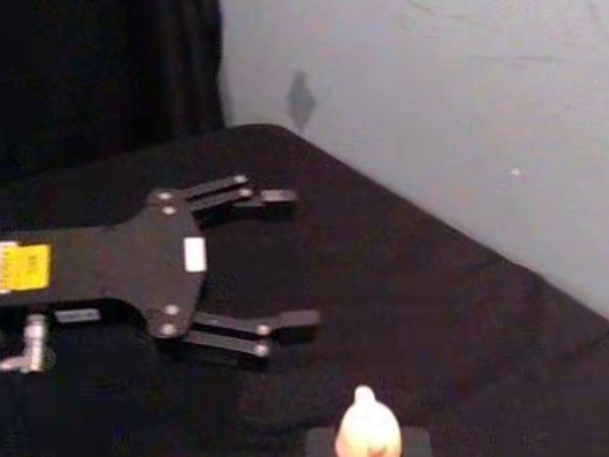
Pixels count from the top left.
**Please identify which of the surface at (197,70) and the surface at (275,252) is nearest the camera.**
surface at (275,252)

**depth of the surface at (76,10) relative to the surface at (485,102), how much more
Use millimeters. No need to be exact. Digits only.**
343

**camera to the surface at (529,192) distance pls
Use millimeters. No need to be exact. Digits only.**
487

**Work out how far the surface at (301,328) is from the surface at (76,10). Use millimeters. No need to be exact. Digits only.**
703

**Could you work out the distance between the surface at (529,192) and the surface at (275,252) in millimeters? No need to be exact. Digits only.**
217

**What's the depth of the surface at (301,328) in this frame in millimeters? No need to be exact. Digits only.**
293

